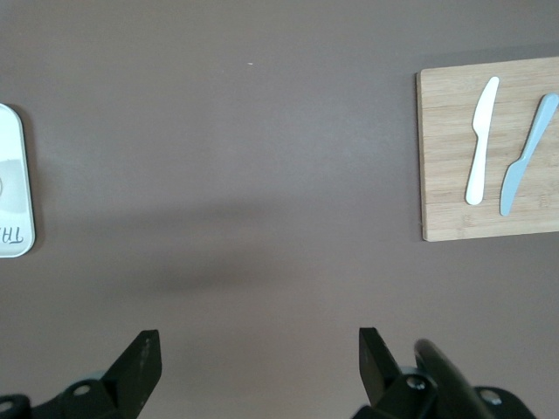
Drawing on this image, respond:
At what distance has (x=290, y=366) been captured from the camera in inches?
20.23

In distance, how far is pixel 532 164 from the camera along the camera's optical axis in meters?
0.459

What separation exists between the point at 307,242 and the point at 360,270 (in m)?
0.089

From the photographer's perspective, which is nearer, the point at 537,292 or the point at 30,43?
the point at 30,43

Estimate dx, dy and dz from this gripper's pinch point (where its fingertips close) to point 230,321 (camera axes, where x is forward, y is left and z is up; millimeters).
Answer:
(343, 66, -107)

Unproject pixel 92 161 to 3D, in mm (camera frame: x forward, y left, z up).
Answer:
(481, 271, 70)

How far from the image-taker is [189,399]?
20.54 inches

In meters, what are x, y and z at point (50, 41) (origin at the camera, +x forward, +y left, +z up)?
(0.461, 0.319, 0.234)

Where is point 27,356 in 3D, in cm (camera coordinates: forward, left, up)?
(51.6, 39.2, -22.5)

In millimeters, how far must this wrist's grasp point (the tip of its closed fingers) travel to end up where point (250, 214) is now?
330

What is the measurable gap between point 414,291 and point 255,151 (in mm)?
311

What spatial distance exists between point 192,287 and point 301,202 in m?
0.204

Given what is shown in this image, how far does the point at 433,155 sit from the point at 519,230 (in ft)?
0.534

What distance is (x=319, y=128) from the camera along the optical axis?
1.549 feet

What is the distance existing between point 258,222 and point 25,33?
1.347 ft

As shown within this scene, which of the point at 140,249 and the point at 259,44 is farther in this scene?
the point at 140,249

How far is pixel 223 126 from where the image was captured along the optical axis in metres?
0.473

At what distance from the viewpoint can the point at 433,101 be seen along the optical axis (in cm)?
45.2

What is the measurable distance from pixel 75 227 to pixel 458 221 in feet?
1.806

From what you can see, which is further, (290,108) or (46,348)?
(46,348)

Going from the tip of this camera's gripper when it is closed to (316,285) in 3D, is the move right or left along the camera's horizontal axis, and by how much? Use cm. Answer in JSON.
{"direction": "right", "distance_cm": 6.2}

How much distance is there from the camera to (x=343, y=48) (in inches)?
18.07

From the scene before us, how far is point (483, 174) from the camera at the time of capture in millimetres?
459

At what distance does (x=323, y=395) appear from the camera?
0.519m

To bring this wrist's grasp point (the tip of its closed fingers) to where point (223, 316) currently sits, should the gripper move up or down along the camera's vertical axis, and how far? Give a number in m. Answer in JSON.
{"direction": "down", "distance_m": 0.098}
